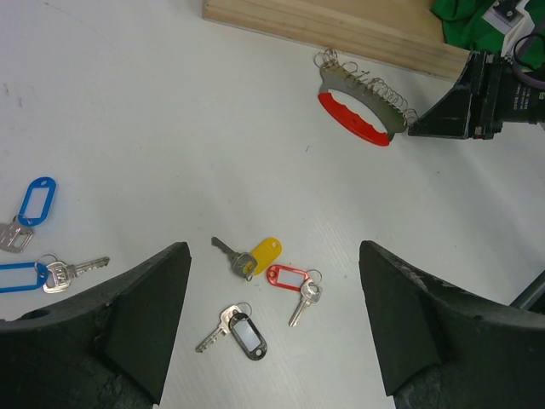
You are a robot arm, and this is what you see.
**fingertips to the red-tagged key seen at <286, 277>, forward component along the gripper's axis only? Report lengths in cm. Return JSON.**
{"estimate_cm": 8.1}

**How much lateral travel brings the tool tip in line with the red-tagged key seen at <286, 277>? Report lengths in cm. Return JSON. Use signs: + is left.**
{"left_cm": -1.2}

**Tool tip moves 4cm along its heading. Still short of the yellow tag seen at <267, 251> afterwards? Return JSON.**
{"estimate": true}

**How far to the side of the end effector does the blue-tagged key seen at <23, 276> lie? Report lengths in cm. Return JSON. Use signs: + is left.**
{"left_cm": 20.2}

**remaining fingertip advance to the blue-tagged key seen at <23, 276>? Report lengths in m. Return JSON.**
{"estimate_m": 0.045}

